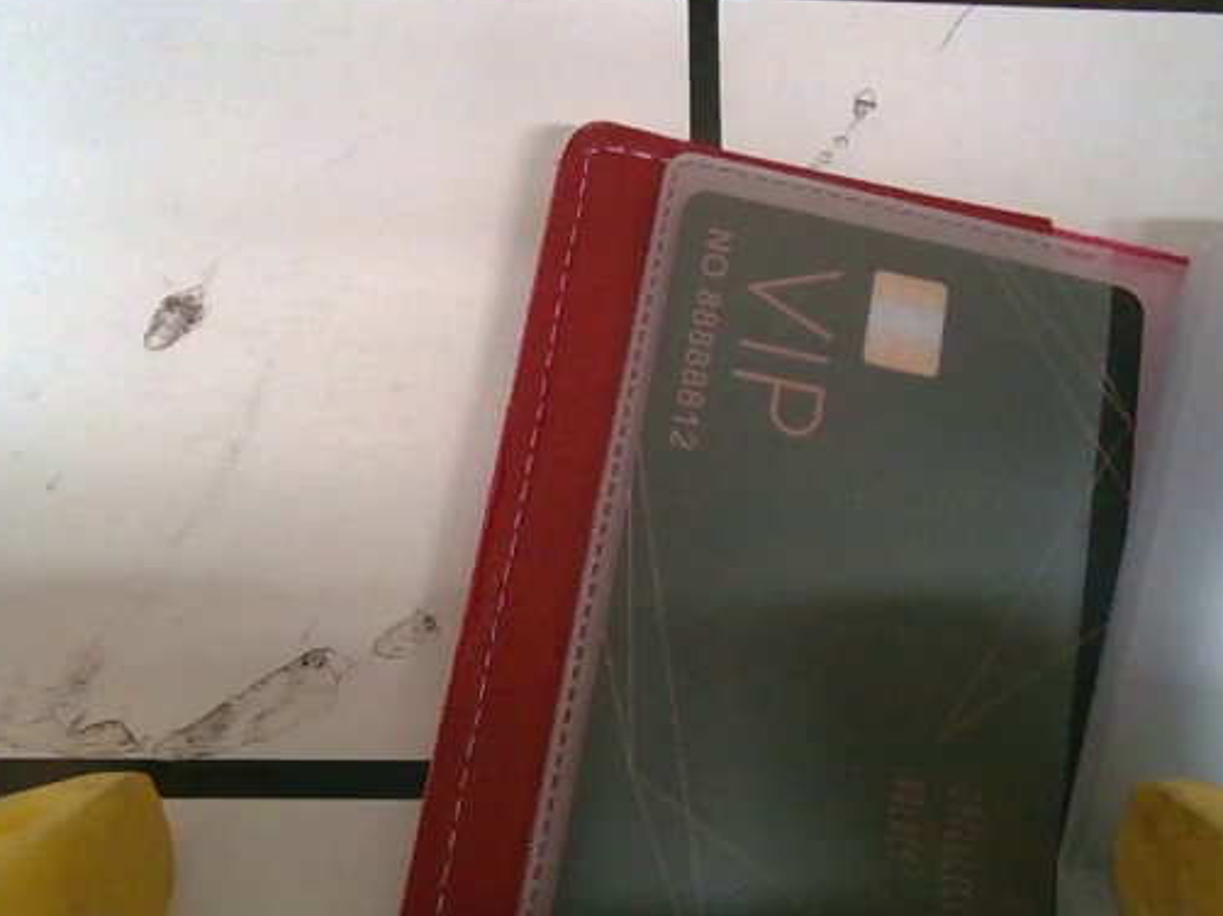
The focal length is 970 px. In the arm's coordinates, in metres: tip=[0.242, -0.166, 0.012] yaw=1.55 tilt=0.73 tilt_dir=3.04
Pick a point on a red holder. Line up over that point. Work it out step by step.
Red holder: at (515, 617)
Where the gripper would land: (640, 826)
Gap right in the image ≈ -0.012 m
Gap up in the image ≈ 0.021 m
Image right, in the arm's axes = (cos(yaw), sin(yaw)) = (cos(1.55), sin(1.55)) = (0.021, 1.000)
Image up, in the arm's axes = (-sin(yaw), cos(yaw)) = (-1.000, 0.021)
Move = gap right · image right + gap up · image up = -0.012 · (0.021, 1.000) + 0.021 · (-1.000, 0.021) = (-0.021, -0.012) m
New position = tip + move = (0.242, -0.166) + (-0.021, -0.012) = (0.221, -0.178) m
Length of the move = √((-0.021)² + (-0.012)²) = 0.024 m
Lined up before the move (within 0.02 m)? 0.024 ≥ 0.02, so no
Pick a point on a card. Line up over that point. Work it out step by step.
Card: at (851, 666)
Where the gripper would land: (640, 826)
Gap right in the image ≈ 0.021 m
Gap up in the image ≈ 0.015 m
Image right, in the arm's axes = (cos(yaw), sin(yaw)) = (cos(1.55), sin(1.55)) = (0.021, 1.000)
Image up, in the arm's axes = (-sin(yaw), cos(yaw)) = (-1.000, 0.021)
Move = gap right · image right + gap up · image up = 0.021 · (0.021, 1.000) + 0.015 · (-1.000, 0.021) = (-0.015, 0.021) m
New position = tip + move = (0.242, -0.166) + (-0.015, 0.021) = (0.227, -0.145) m
Length of the move = √((-0.015)² + 0.021²) = 0.026 m
Lined up before the move (within 0.02 m)? 0.026 ≥ 0.02, so no
